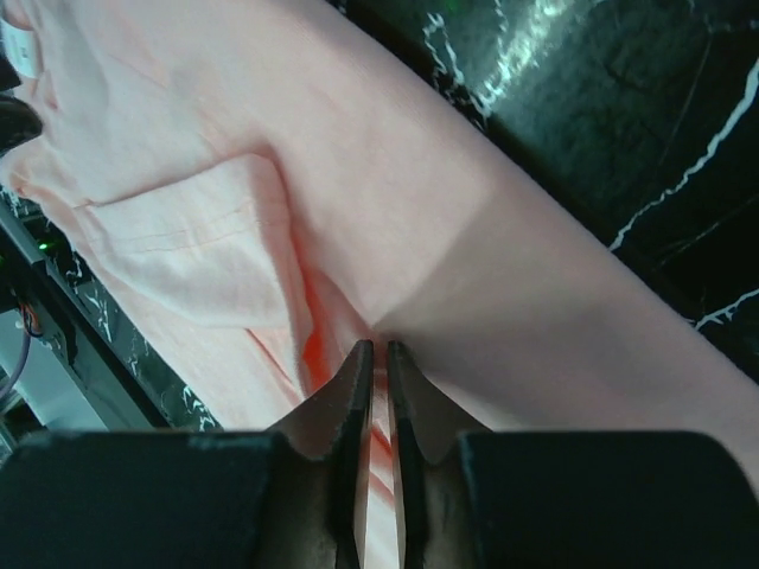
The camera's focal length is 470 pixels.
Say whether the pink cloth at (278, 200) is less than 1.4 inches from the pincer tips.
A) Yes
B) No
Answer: B
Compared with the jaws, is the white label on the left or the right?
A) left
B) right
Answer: A
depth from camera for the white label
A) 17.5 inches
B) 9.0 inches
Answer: B
